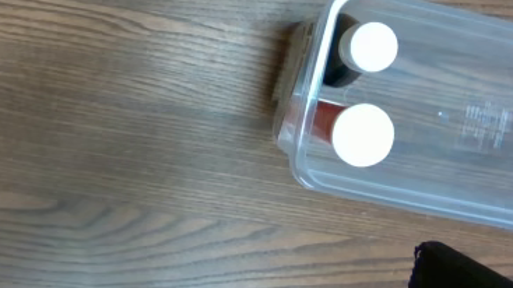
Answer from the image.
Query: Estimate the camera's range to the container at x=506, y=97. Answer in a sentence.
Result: The container at x=506, y=97 sits 0.404 m from the camera.
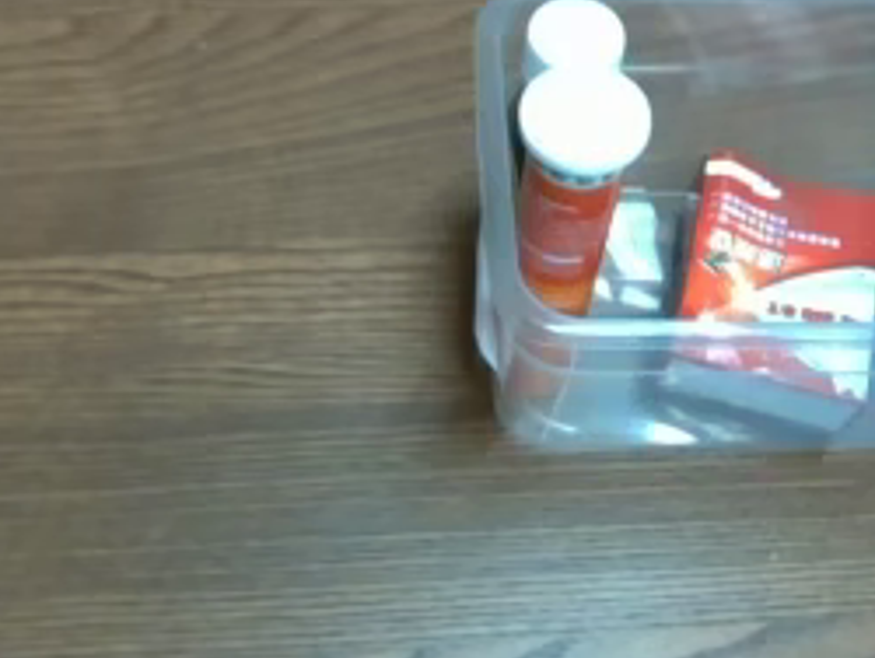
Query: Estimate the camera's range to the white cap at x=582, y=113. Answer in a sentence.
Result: The white cap at x=582, y=113 sits 0.296 m from the camera.
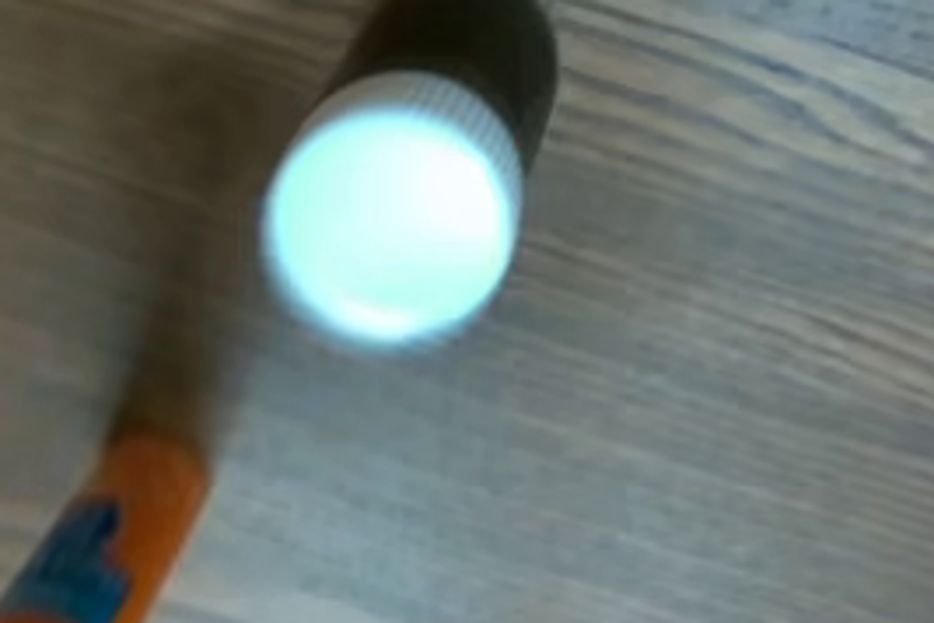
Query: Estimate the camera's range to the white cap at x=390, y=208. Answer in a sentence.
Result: The white cap at x=390, y=208 sits 0.137 m from the camera.
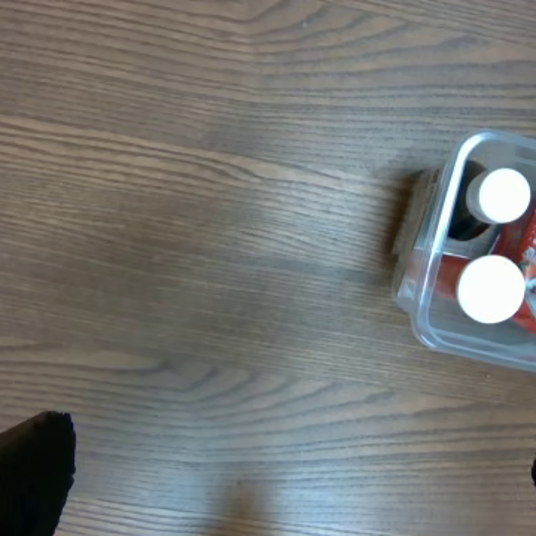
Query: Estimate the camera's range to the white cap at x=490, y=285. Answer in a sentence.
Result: The white cap at x=490, y=285 sits 0.242 m from the camera.
